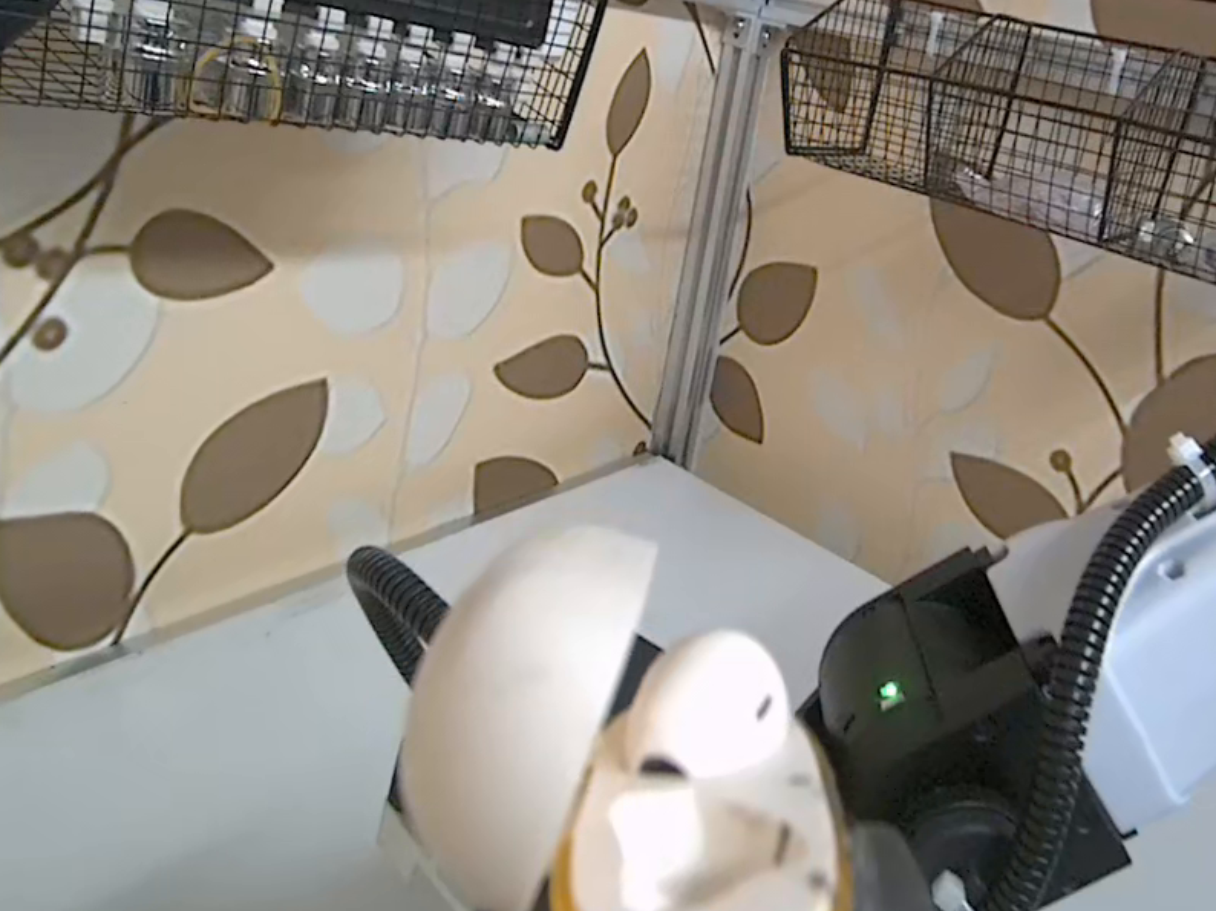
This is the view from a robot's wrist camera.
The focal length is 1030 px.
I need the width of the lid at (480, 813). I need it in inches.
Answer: 0.6 in.
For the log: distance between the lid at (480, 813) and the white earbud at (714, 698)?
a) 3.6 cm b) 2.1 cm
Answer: b
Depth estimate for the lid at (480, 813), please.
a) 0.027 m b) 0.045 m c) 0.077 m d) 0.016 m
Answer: c
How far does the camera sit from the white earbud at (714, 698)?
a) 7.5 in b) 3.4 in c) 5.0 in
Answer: b
